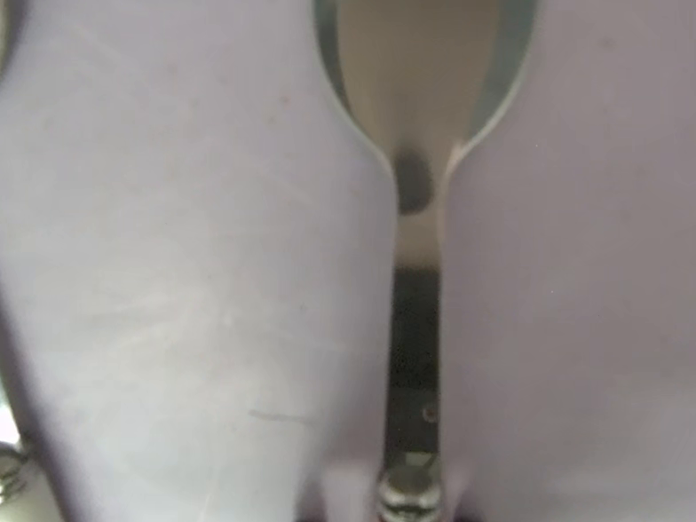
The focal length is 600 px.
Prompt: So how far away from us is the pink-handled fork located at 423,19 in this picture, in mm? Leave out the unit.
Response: 60

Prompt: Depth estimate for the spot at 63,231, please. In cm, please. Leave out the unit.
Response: 7.8

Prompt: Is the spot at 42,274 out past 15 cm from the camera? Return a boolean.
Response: false

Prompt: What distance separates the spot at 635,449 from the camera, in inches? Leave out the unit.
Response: 3.4

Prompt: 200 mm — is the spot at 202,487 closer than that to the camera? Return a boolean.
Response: true

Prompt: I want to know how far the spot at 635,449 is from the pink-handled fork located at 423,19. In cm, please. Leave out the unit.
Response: 6.5

